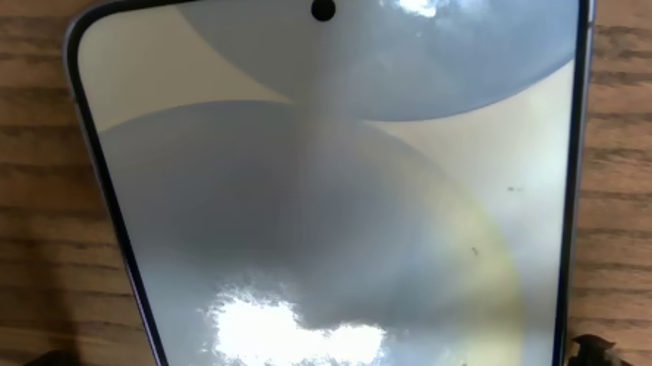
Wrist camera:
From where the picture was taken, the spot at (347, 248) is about 0.080 m away.
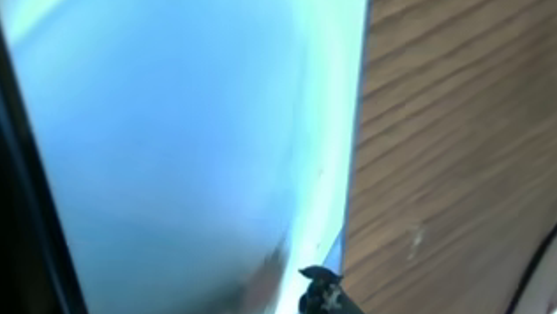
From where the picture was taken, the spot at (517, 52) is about 0.187 m away.
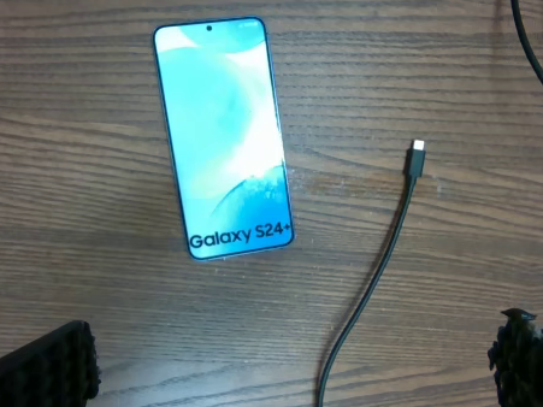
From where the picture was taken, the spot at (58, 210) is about 0.265 m away.
